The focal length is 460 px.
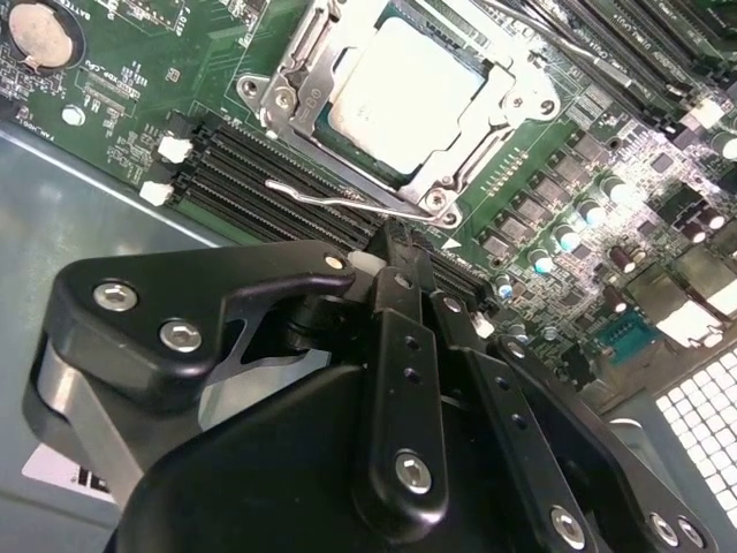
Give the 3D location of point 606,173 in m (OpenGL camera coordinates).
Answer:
(0.096, 0.040, -0.181)

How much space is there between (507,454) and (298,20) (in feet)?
0.483

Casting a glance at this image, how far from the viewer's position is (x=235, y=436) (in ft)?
0.208

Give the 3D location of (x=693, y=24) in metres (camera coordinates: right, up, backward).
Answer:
(0.108, 0.083, -0.149)

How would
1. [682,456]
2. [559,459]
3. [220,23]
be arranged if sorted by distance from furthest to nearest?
1. [682,456]
2. [220,23]
3. [559,459]

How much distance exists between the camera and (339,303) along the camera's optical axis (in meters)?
0.108

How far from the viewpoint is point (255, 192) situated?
187 millimetres

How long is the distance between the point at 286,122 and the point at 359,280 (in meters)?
0.080

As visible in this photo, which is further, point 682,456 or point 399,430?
point 682,456

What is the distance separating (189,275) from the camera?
8.2cm

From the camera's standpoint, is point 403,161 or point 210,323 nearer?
point 210,323

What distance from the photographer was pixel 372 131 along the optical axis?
16.6cm

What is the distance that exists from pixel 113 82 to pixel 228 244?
0.074 metres

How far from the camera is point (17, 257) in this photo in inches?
8.06

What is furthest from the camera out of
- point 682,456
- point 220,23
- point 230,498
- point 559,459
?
point 682,456

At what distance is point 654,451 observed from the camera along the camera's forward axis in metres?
0.189

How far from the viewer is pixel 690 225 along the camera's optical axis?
0.185 m

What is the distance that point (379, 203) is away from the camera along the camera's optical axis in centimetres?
19.1

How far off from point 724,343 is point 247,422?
8.02 inches

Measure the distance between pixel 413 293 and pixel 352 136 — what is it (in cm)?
7.6

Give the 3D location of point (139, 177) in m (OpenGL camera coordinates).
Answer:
(-0.093, 0.040, -0.186)

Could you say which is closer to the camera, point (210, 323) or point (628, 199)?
point (210, 323)

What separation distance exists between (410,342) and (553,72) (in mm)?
123
